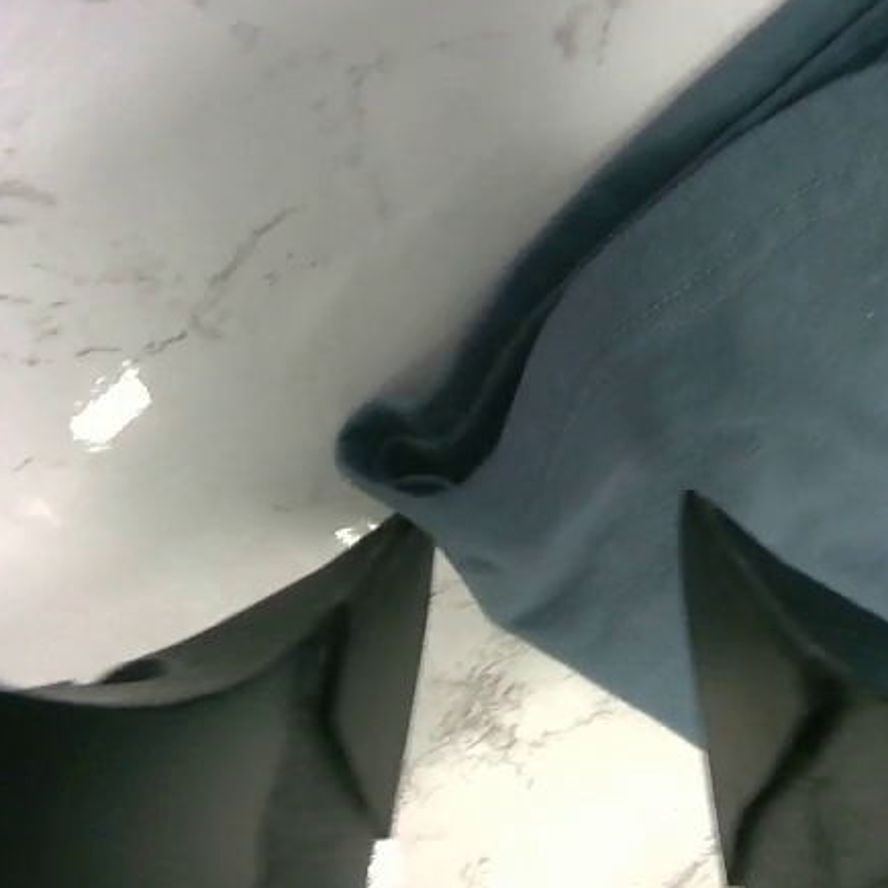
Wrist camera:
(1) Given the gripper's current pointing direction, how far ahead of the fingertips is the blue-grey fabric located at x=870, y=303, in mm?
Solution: Roughly 34 mm
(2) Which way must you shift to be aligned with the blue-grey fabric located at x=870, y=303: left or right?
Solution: Right
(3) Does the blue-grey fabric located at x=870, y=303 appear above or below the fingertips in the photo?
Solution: Above
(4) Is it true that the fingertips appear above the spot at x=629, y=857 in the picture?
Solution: Yes
